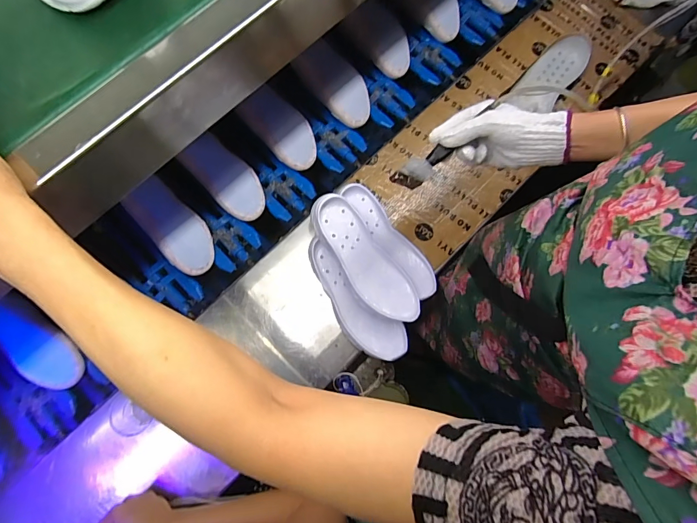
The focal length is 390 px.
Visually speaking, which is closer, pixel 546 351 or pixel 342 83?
pixel 546 351

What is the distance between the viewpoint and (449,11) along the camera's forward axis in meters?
0.780

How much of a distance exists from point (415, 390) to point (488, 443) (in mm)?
511

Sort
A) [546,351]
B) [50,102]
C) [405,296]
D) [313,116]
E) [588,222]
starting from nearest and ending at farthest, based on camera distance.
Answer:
[588,222] → [50,102] → [546,351] → [405,296] → [313,116]

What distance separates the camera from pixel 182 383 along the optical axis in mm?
241

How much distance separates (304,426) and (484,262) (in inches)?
15.84

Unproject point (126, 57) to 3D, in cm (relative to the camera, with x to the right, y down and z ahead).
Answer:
(-18.8, -17.2, 32.7)

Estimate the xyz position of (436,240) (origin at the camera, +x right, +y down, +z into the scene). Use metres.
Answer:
(0.157, -0.037, 0.687)

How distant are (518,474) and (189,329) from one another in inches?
8.40

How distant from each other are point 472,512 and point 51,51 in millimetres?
458

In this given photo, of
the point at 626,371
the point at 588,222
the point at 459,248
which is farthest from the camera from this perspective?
the point at 459,248

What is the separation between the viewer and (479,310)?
54.6 centimetres

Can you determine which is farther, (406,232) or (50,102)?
(406,232)

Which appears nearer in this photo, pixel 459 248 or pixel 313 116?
pixel 459 248

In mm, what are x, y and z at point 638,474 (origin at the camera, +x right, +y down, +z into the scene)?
(117, 86, 156)

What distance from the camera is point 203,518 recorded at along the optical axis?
547 mm

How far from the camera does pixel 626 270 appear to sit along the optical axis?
22.3cm

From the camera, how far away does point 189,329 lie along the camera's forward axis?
266mm

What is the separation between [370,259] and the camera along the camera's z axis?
62.6 centimetres

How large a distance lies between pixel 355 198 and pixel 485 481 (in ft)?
1.790

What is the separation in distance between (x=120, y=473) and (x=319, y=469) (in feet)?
1.860

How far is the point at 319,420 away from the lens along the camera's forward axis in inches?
9.07

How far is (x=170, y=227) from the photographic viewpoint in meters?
0.658
